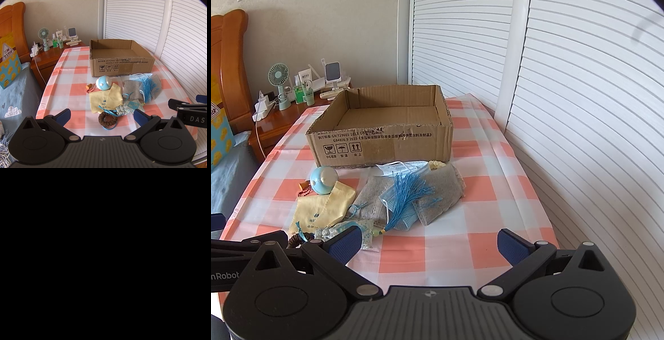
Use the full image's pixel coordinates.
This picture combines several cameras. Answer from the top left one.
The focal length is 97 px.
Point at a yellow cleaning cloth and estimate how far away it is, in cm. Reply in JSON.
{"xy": [106, 98], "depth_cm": 29.1}
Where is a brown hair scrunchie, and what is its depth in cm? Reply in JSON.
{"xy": [108, 119], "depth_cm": 24.2}
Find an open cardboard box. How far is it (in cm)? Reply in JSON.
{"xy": [120, 62], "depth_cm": 32.2}
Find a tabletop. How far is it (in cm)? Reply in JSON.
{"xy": [76, 89], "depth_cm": 32.1}
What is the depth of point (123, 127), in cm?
22.4
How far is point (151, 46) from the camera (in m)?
0.58
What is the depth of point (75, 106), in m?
0.27
